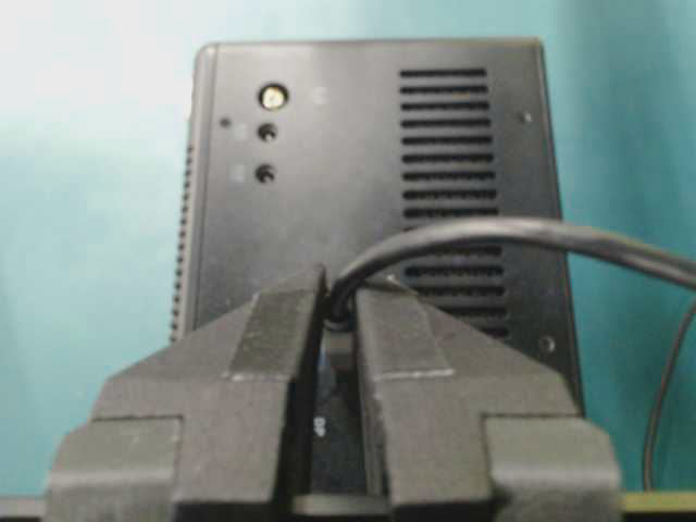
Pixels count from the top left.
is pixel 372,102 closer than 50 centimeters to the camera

Yes

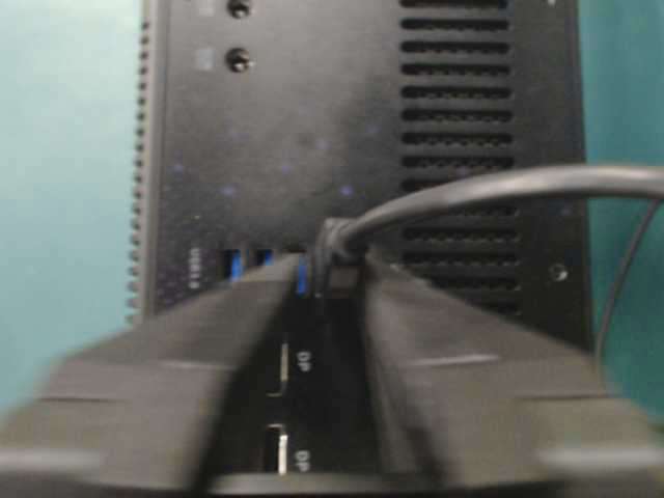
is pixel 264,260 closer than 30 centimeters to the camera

Yes

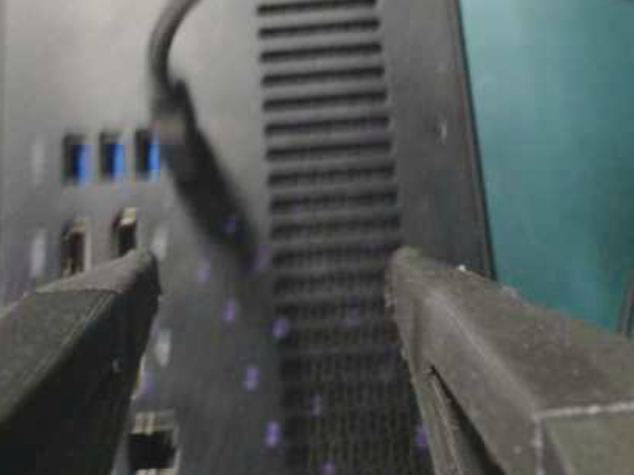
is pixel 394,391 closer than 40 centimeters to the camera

Yes

